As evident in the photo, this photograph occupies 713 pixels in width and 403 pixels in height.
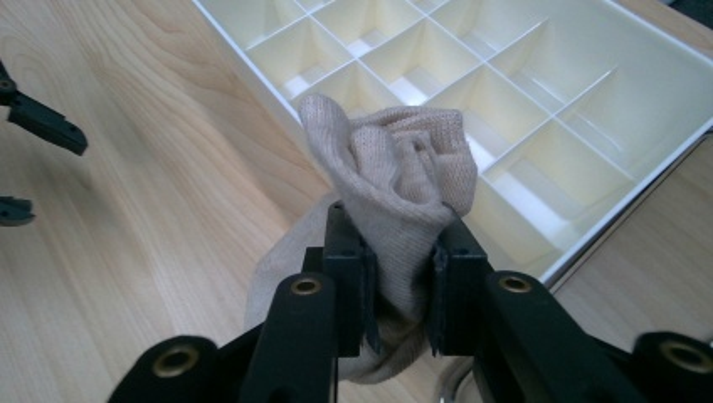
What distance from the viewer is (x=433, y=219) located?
0.08m

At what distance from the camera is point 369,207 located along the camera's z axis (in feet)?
0.26

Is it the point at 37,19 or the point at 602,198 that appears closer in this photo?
the point at 602,198

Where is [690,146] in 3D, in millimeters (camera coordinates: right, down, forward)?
(169, -28, 184)

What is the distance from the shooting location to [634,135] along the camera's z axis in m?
0.25

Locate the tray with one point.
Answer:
(253, 64)

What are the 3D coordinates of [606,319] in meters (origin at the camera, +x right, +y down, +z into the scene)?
(0.150, 0.071, 0.218)

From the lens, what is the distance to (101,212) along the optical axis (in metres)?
0.26

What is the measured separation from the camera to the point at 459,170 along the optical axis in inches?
3.53

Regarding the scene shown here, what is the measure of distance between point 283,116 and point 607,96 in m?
0.22

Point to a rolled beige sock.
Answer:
[396, 168]

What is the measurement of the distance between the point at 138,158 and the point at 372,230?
0.27 meters

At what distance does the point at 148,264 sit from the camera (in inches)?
9.70

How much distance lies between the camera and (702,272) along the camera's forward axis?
0.743 feet

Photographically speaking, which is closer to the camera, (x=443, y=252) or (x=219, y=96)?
(x=443, y=252)

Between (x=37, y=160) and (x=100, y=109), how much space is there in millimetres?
60

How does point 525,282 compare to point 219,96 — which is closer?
point 525,282

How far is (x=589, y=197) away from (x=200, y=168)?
27.0 centimetres

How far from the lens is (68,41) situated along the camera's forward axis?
1.107 feet
